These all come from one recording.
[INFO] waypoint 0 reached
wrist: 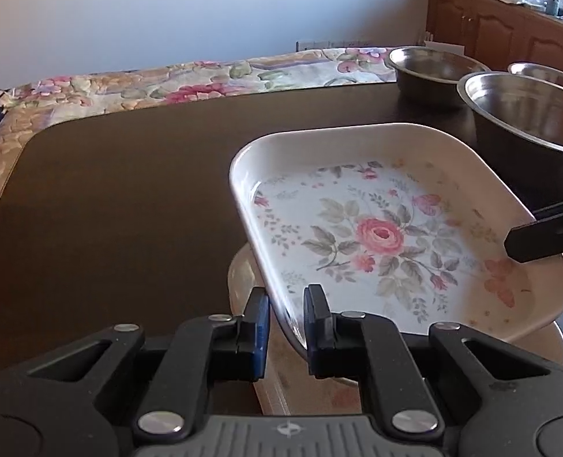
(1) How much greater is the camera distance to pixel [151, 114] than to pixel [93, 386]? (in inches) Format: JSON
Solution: {"result_in": 13.7}
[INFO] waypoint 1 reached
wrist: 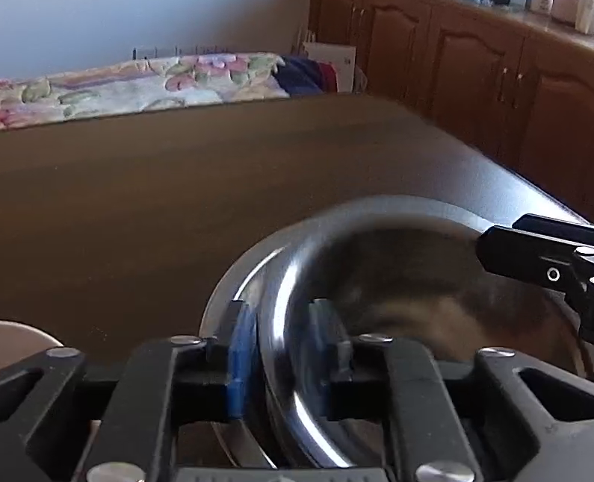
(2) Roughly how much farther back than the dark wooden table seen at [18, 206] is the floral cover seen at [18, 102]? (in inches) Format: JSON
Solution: {"result_in": 30.7}
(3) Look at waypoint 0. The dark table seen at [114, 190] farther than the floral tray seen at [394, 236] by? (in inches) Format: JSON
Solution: {"result_in": 4.3}
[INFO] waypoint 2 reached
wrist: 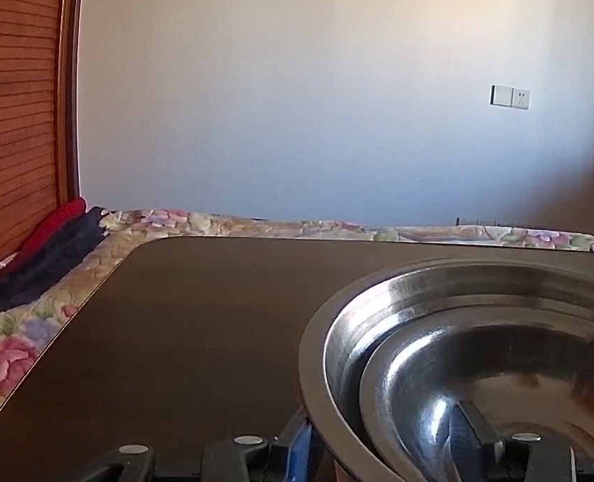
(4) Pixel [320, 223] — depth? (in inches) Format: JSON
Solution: {"result_in": 58.0}
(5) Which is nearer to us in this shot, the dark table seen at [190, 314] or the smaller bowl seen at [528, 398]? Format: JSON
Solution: {"result": "smaller bowl"}
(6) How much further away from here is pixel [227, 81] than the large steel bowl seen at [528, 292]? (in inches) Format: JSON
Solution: {"result_in": 72.0}
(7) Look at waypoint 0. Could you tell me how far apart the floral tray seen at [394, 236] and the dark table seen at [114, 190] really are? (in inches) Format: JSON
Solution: {"result_in": 8.5}
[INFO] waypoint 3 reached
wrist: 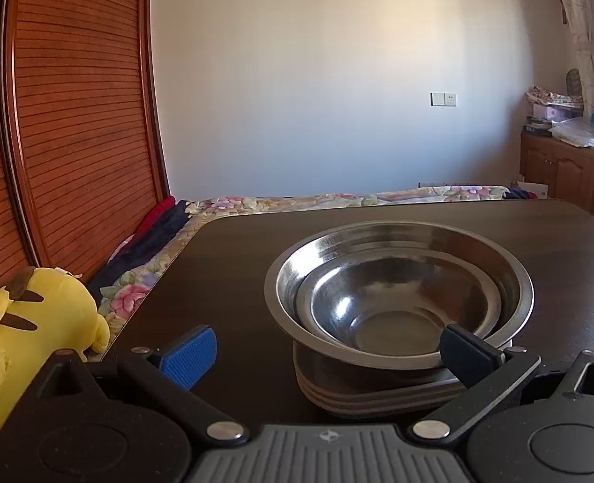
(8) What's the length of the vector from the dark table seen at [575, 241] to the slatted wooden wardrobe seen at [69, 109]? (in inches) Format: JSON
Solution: {"result_in": 45.2}
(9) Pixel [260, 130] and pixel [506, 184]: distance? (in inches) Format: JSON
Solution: {"result_in": 65.6}
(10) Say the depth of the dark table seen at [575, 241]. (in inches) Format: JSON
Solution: {"result_in": 14.4}
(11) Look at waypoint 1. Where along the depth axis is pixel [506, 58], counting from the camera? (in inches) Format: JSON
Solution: {"result_in": 53.1}
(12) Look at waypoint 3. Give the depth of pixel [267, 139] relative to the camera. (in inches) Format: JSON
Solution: {"result_in": 83.6}
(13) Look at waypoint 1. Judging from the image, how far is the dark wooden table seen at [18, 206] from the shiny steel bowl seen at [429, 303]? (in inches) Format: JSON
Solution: {"result_in": 9.7}
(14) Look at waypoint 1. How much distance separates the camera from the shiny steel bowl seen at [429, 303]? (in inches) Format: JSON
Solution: {"result_in": 8.3}
